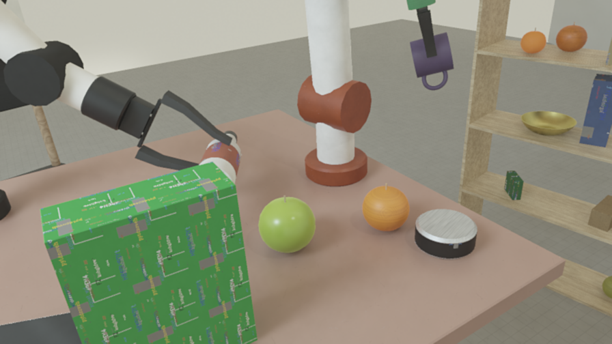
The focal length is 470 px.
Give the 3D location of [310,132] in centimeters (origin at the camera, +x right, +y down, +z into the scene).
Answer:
(1.0, -9.1, 109.4)

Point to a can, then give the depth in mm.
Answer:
(445,234), 649 mm

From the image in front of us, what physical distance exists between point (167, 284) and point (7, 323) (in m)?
0.291

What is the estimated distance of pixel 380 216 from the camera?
2.265 ft

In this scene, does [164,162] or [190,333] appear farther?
[164,162]

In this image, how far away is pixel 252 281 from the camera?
25.08 inches

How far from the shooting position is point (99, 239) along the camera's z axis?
40.2 cm

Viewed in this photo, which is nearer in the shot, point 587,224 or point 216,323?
point 216,323

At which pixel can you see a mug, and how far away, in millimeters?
[432, 62], 1028 millimeters

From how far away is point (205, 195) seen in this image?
1.438ft

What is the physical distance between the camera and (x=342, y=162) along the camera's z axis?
860 millimetres

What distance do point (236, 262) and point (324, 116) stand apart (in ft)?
1.283

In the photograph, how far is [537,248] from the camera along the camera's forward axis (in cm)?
66.7

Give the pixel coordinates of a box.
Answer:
[155, 261]

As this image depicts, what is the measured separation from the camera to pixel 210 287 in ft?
1.577

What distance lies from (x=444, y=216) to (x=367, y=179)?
213 mm

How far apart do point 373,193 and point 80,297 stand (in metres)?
0.427

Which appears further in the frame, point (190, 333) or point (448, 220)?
point (448, 220)

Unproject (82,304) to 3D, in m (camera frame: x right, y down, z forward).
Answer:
(-0.198, 0.118, 0.417)

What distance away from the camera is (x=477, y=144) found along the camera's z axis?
170.0 cm
